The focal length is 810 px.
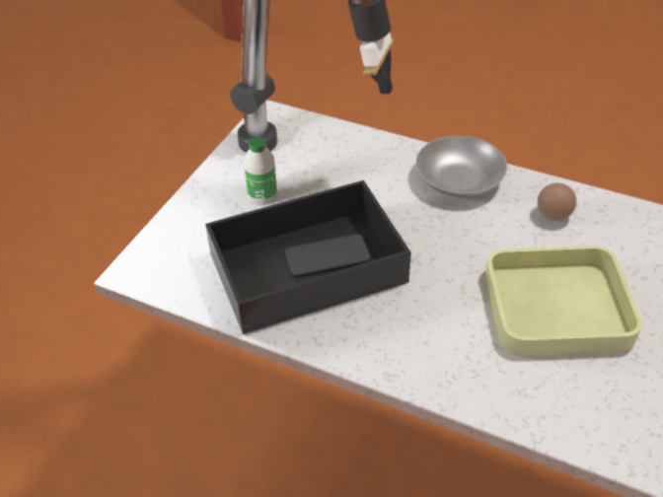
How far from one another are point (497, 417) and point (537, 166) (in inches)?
72.05

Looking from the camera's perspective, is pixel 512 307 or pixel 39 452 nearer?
pixel 512 307

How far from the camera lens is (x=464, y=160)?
160.7cm

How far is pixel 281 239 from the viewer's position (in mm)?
1465

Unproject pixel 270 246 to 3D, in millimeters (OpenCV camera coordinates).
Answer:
(-110, -4, 1453)

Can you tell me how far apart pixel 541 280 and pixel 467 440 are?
849 millimetres

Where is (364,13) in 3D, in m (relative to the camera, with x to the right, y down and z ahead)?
(0.052, -0.373, 1.279)

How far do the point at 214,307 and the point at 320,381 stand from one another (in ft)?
3.089

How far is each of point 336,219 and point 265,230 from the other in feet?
0.456

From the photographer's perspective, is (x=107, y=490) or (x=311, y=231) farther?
(x=107, y=490)

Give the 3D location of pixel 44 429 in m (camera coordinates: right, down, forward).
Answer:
(-0.770, 0.486, 2.149)

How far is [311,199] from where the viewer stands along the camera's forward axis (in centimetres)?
144.1

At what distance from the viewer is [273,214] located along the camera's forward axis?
1431 millimetres

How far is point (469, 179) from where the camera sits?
156.9cm

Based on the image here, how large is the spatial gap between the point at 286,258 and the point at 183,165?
1.600 meters

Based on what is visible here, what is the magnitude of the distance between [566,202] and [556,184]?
3.9cm

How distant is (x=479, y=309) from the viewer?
1345mm

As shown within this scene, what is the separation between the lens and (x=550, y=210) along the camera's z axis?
4.760 ft

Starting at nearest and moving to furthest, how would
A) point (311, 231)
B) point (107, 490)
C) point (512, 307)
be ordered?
point (512, 307), point (311, 231), point (107, 490)

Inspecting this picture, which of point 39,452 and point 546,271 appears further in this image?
point 39,452

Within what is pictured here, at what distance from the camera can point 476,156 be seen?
1.603 m

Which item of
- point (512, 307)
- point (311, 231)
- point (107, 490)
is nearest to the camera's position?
point (512, 307)

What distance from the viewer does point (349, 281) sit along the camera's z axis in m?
1.327
